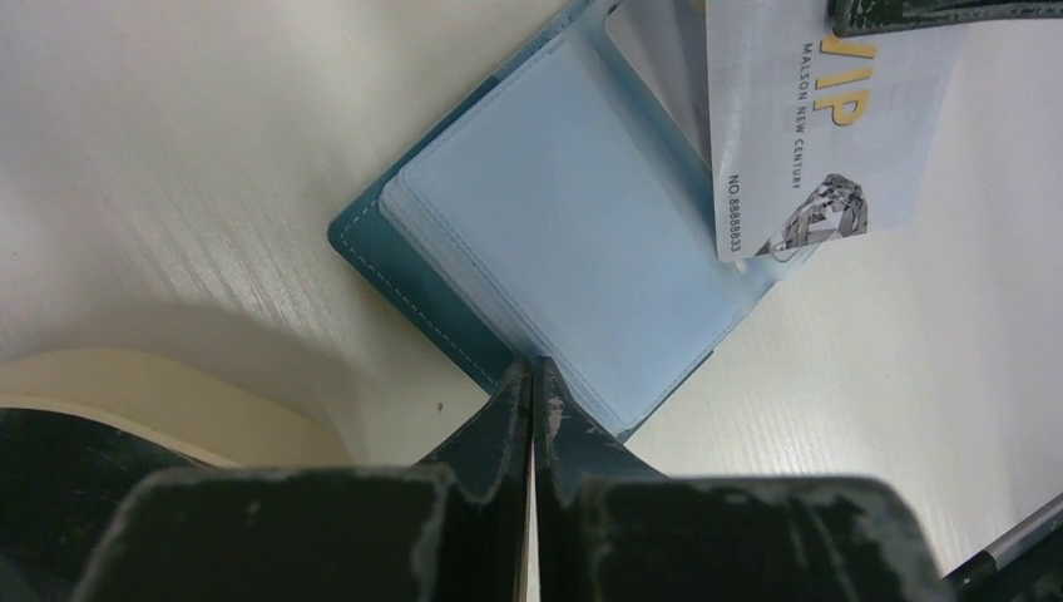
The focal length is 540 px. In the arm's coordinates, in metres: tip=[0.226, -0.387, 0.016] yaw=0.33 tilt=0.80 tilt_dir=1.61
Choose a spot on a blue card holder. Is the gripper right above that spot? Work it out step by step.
Blue card holder: pixel (366, 238)
Spot straight below the gripper: (526, 364)
Gap right in the image ≈ -0.042 m
Gap up in the image ≈ 0.035 m
Image right, in the arm's axes = (cos(yaw), sin(yaw)) = (cos(0.33), sin(0.33)) = (0.946, 0.324)
Image up, in the arm's axes = (-sin(yaw), cos(yaw)) = (-0.324, 0.946)
Move = gap right × image right + gap up × image up = -0.042 × (0.946, 0.324) + 0.035 × (-0.324, 0.946) = (-0.051, 0.020) m
Goal = tip + move = (0.226, -0.387) + (-0.051, 0.020) = (0.175, -0.367) m
Length of the move = √((-0.051)² + 0.020²) = 0.055 m
Lined up (within 0.02 m)? 0.055 ≥ 0.02, so no
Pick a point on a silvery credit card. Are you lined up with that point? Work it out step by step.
Silvery credit card: pixel (825, 103)
Spot straight below the gripper: (526, 364)
Gap right in the image ≈ 0.067 m
Gap up in the image ≈ 0.068 m
Image right, in the arm's axes = (cos(yaw), sin(yaw)) = (cos(0.33), sin(0.33)) = (0.946, 0.324)
Image up, in the arm's axes = (-sin(yaw), cos(yaw)) = (-0.324, 0.946)
Move = gap right × image right + gap up × image up = 0.067 × (0.946, 0.324) + 0.068 × (-0.324, 0.946) = (0.041, 0.086) m
Goal = tip + move = (0.226, -0.387) + (0.041, 0.086) = (0.267, -0.301) m
Length of the move = √(0.041² + 0.086²) = 0.095 m
Lined up (within 0.02 m)? 0.095 ≥ 0.02, so no
